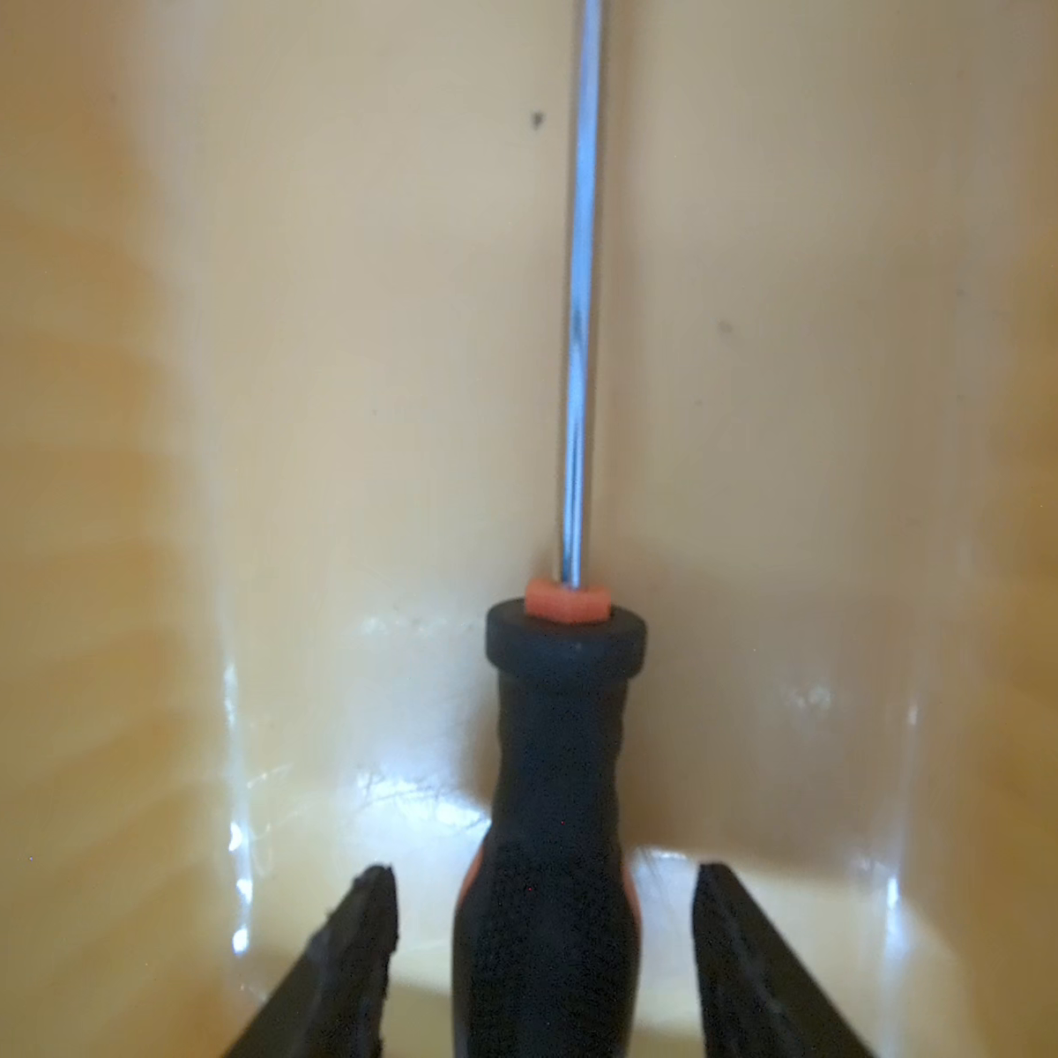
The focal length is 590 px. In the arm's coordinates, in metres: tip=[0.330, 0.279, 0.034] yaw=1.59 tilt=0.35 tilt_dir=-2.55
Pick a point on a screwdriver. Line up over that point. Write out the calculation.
Screwdriver: pixel (562, 731)
Going straight down, the gripper lands at: (541, 889)
Offset right in the image: about 0.003 m
Offset up in the image: about 0.023 m
Image right, in the arm's axes = (cos(yaw), sin(yaw)) = (cos(1.59), sin(1.59)) = (-0.019, 1.000)
Image up, in the arm's axes = (-sin(yaw), cos(yaw)) = (-1.000, -0.019)
Move = offset right * image right + offset up * image up = 0.003 * (-0.019, 1.000) + 0.023 * (-1.000, -0.019) = (-0.023, 0.003) m
Goal = tip + move = (0.330, 0.279) + (-0.023, 0.003) = (0.307, 0.282) m
Distance to move = sqrt((-0.023)^2 + 0.003^2) = 0.023 m
Lined up before the move (within 0.02 m)? 0.023 >= 0.02, so no
